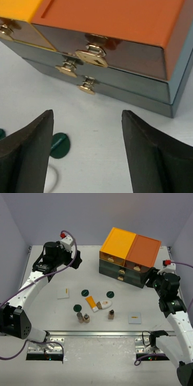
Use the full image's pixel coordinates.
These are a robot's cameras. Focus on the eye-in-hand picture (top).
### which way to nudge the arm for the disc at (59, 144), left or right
left

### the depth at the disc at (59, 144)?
16.4 inches

